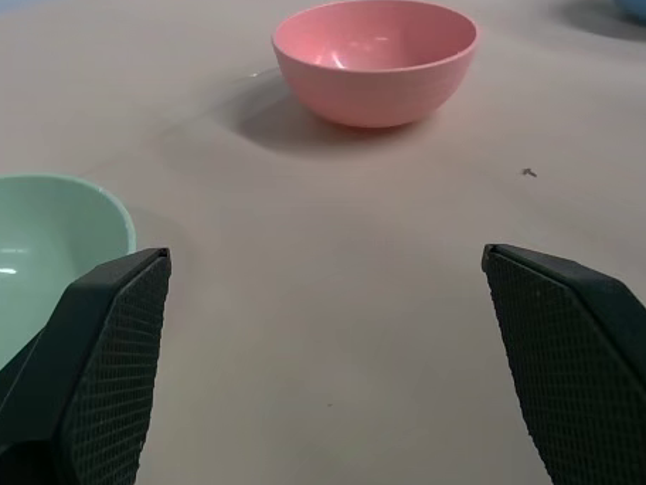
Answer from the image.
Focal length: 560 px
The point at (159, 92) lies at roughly 0.412 metres from the camera.
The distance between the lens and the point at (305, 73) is 0.320 metres.
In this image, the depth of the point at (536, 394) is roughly 0.087 metres.
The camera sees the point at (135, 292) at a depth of 0.080 metres.
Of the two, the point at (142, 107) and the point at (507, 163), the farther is the point at (142, 107).
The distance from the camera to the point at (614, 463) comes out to 0.069 metres.
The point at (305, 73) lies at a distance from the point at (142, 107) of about 0.142 metres.
